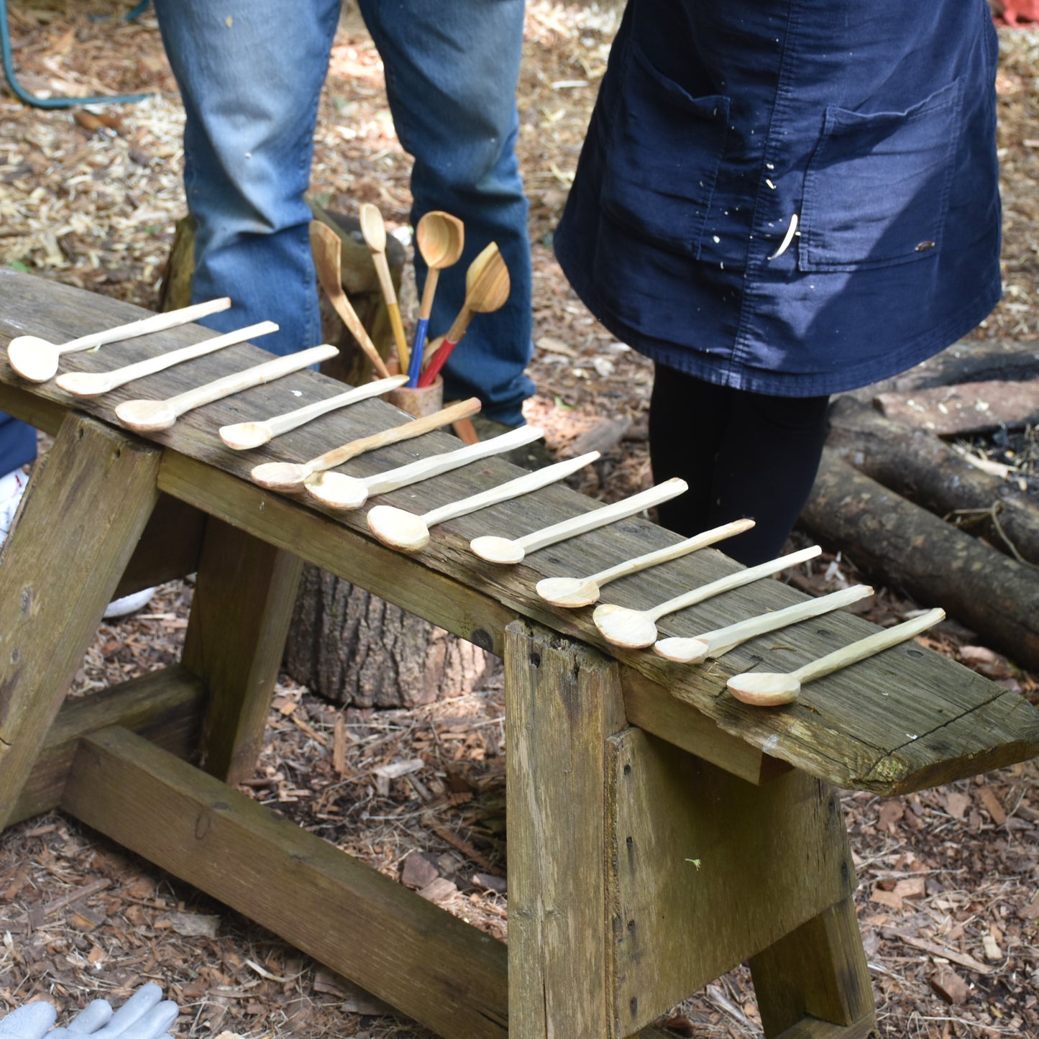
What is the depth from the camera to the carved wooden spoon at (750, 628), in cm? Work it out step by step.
Opposite edges: (656, 653), (873, 591)
Physical size parallel to the image plane ≈ 20.9 cm
Size in the image = sqrt((873 - 656)^2 + (653 - 591)^2) = 226 px
Focal length ≈ 2770 px
Depth = focal length * physical size / size in the image = 2770 * 20.9 / 226 = 256.2 cm
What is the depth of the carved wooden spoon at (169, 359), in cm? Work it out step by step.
Opposite edges: (59, 387), (278, 329)
Physical size parallel to the image plane ≈ 23.3 cm
Size in the image = sqrt((278 - 59)^2 + (387 - 329)^2) = 227 px
Depth = focal length * physical size / size in the image = 2770 * 23.3 / 227 = 284.3 cm
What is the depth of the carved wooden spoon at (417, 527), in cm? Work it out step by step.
Opposite edges: (366, 514), (599, 456)
Physical size parallel to the image plane ≈ 22.8 cm
Size in the image = sqrt((599 - 366)^2 + (514 - 456)^2) = 240 px
Depth = focal length * physical size / size in the image = 2770 * 22.8 / 240 = 263.1 cm
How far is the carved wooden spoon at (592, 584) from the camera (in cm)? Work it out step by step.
Opposite edges: (536, 593), (755, 525)
Physical size parallel to the image plane ≈ 21.6 cm
Size in the image = sqrt((755 - 536)^2 + (593 - 525)^2) = 229 px
Depth = focal length * physical size / size in the image = 2770 * 21.6 / 229 = 261.3 cm
